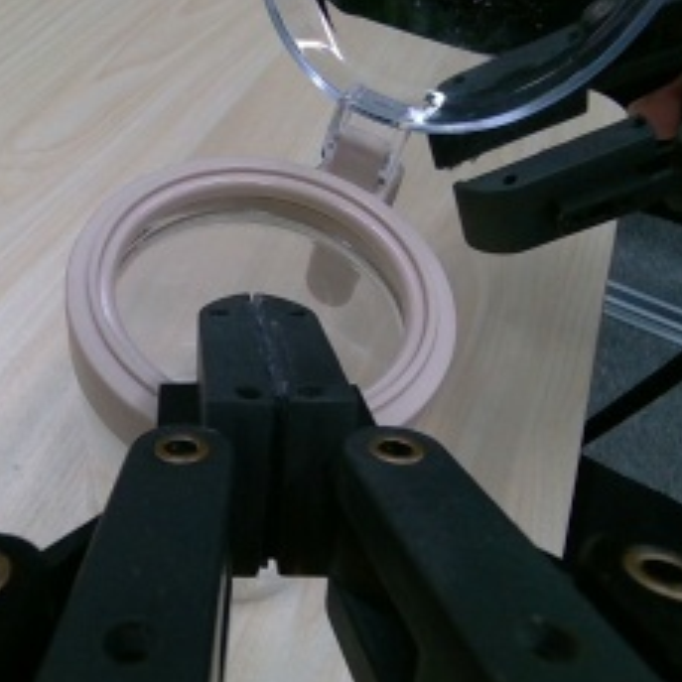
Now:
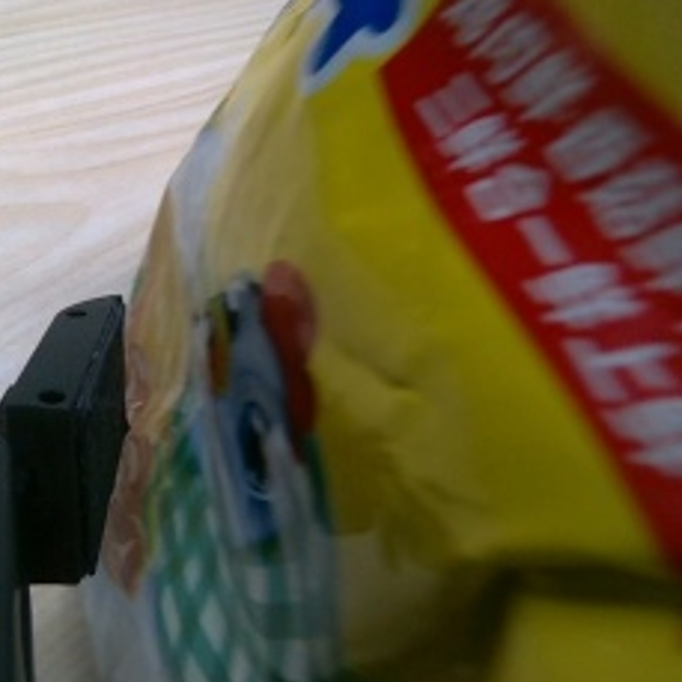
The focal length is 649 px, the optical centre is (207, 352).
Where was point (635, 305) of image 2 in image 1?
out of view
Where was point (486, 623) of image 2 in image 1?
out of view
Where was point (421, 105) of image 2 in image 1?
out of view
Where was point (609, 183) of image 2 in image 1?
out of view
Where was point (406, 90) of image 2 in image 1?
out of view
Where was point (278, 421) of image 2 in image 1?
out of view
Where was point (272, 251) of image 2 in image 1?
out of view
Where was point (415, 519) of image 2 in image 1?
out of view
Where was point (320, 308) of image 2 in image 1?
out of view
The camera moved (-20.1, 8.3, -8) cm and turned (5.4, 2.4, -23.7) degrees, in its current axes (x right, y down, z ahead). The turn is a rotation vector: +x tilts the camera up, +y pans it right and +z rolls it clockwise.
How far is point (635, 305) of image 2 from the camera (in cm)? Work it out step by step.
In image 1: out of view, so can't triangulate
Estimated depth ≈ 4.8 cm
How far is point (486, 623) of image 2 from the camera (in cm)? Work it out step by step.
In image 1: out of view, so can't triangulate
Estimated depth ≈ 5.2 cm
